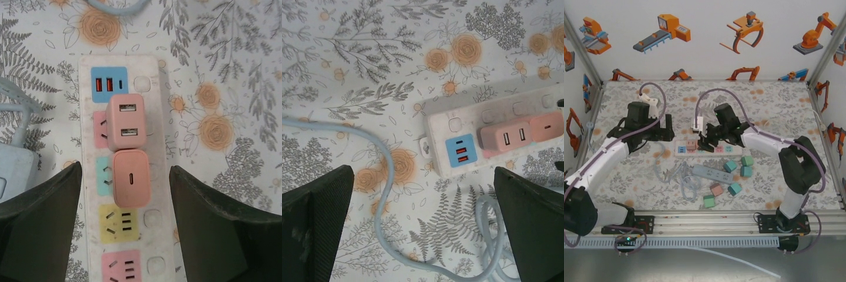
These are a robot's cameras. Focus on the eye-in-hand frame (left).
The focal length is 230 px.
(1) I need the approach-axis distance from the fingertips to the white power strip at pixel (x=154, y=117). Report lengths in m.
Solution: 0.076
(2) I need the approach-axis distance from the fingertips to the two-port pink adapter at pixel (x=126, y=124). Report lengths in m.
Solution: 0.035
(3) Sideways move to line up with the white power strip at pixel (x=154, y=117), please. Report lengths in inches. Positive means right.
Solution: +1.1
